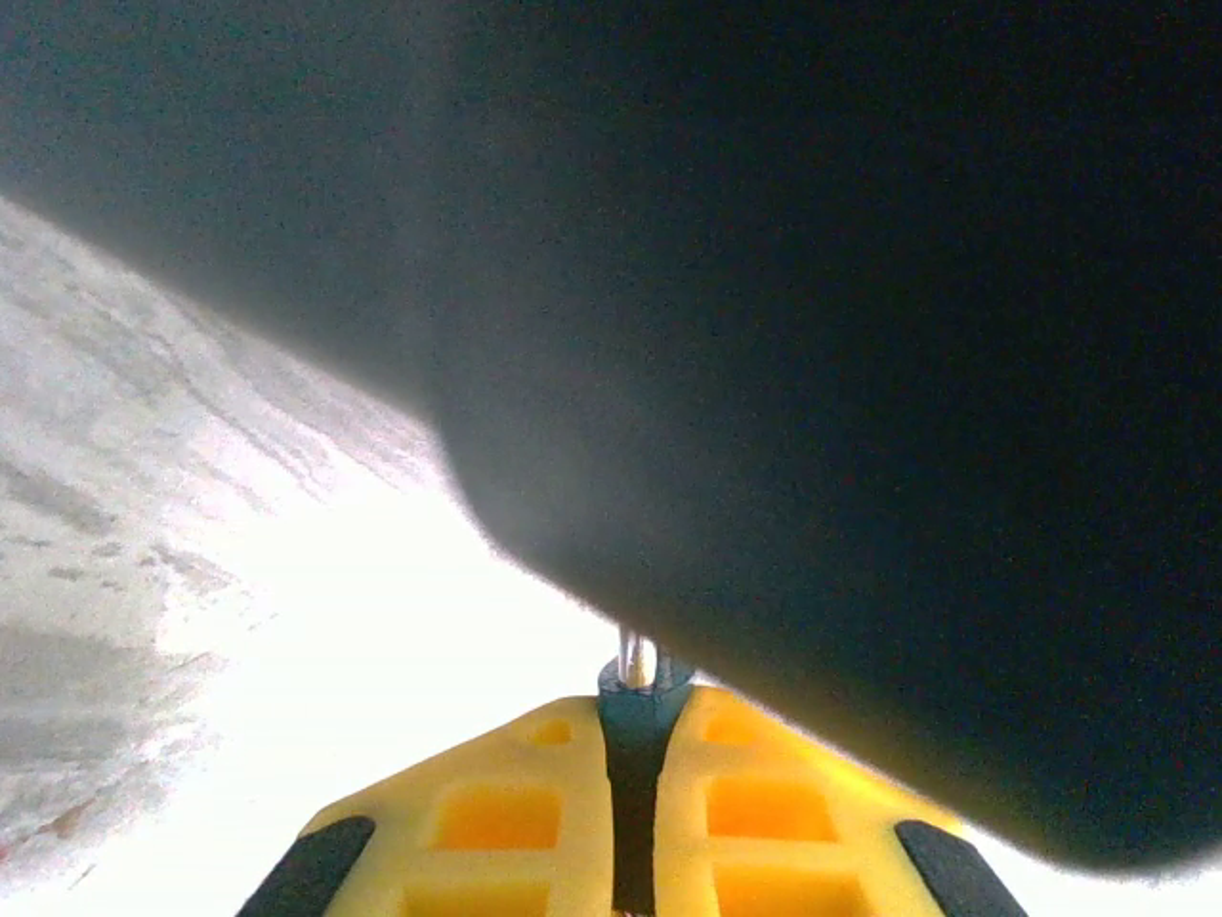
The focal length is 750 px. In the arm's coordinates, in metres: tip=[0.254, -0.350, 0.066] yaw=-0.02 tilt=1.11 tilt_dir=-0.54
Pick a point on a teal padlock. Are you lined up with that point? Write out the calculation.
Teal padlock: pixel (646, 696)
Where the gripper would land if lowered vertically: (325, 563)
Error right in the picture ~ 0.002 m
Error up in the picture ~ 0.013 m (as if seen from straight overhead; perspective puts the point's pixel below the landing spot)
Picture right, in the arm's axes = (cos(yaw), sin(yaw)) = (cos(-0.02), sin(-0.02)) = (1.000, -0.020)
Picture up, in the arm's axes = (-sin(yaw), cos(yaw)) = (0.020, 1.000)
Move = error right * picture right + error up * picture up = 0.002 * (1.000, -0.020) + 0.013 * (0.020, 1.000) = (0.002, 0.013) m
Target = tip + move = (0.254, -0.350) + (0.002, 0.013) = (0.256, -0.337) m
Length of the move = sqrt(0.002**2 + 0.013**2) = 0.013 m
Lined up (within 0.02 m)? 0.013 < 0.02, so yes
